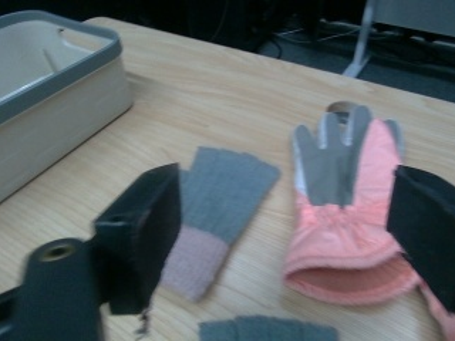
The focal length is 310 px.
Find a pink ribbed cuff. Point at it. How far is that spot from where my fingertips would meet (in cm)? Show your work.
Where the fingertips would meet: at (278, 188), depth ≈ 11.2 cm
Pink ribbed cuff: at (196, 256), depth ≈ 24.1 cm
Ahead = object depth − fingertip depth = 24.1 − 11.2 = 12.9 cm
Right of the fingertips ≈ -5.3 cm
Down from the fingertips ≈ 6.1 cm
Total distance = √(ahead² + right² + down²) = √(12.9² + (-5.3)² + 6.1²) = 15.2 cm
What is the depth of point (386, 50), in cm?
177.4
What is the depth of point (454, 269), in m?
0.069
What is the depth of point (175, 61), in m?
0.489
